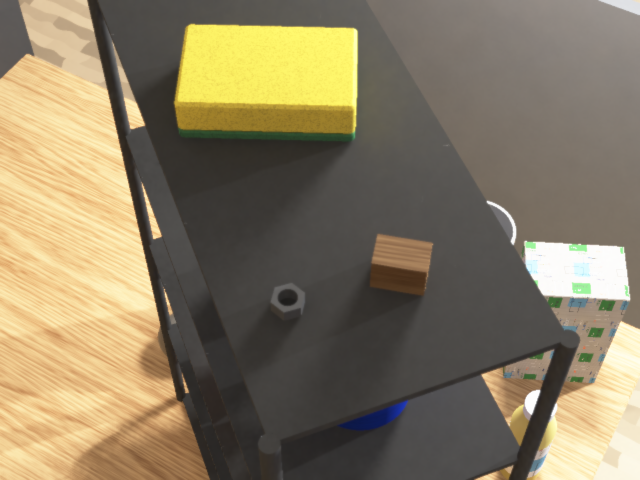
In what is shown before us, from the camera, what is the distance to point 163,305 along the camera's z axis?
1.014 m

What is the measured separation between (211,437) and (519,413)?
29.9 centimetres

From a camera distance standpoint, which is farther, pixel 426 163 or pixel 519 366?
pixel 519 366

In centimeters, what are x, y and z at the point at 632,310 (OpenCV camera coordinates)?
(48.4, 10.9, 166.5)

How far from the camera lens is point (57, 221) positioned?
4.310ft

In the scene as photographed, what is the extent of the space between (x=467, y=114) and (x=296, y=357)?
1047 mm

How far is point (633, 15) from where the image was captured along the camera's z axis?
4.151ft

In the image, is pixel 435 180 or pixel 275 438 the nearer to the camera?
pixel 275 438

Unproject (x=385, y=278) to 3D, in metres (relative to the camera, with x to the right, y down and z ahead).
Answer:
(0.034, 0.020, 0.558)

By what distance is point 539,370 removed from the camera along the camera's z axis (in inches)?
46.03

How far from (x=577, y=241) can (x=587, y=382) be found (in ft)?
1.532

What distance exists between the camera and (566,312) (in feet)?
3.519

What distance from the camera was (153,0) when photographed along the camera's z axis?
0.698 metres

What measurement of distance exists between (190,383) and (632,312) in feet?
2.928

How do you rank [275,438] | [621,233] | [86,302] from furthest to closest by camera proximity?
[621,233]
[86,302]
[275,438]

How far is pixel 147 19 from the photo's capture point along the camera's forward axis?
687mm

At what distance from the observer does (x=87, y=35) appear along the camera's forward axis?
2446mm
